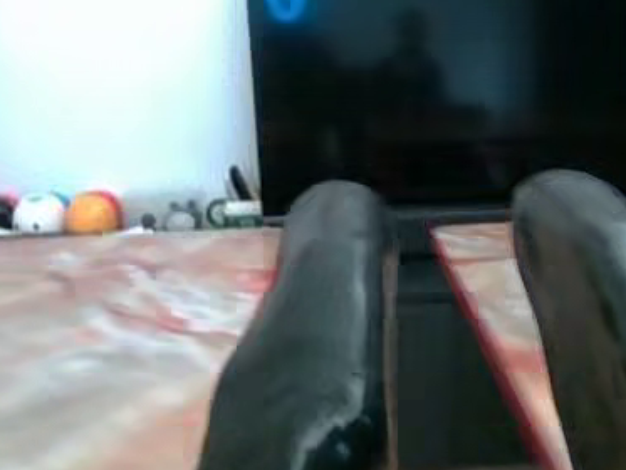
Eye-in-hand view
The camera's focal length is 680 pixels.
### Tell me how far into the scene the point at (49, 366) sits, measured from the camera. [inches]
about 20.8 in

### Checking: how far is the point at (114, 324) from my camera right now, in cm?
about 60.2 cm

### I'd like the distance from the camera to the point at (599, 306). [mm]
about 67 mm

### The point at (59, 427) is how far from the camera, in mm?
about 442 mm

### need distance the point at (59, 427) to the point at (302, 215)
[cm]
about 40.6 cm

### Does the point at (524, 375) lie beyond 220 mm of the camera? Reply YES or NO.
YES

